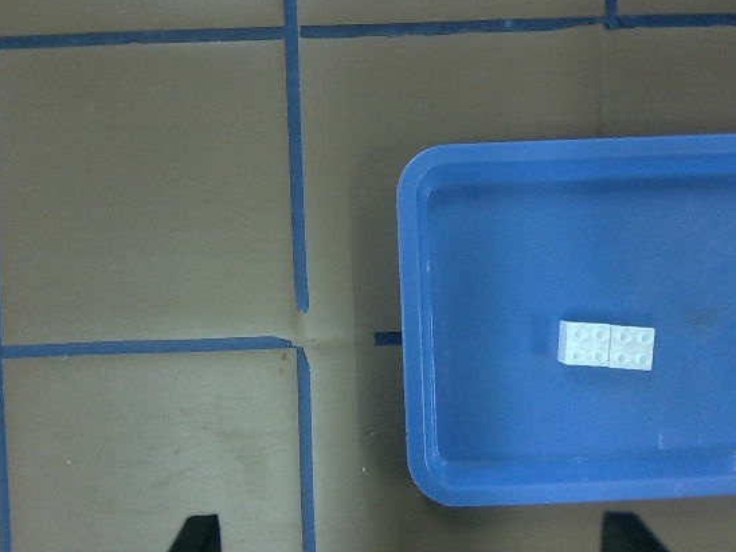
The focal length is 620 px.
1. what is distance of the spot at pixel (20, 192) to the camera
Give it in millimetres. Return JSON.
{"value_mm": 486}
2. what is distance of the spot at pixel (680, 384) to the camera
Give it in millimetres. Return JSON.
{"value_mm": 483}
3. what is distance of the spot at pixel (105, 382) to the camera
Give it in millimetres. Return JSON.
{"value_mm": 486}
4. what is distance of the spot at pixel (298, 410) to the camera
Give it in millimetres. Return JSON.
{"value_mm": 486}
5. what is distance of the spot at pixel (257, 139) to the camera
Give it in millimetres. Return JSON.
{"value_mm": 486}
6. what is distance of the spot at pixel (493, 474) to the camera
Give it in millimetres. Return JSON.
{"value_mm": 471}
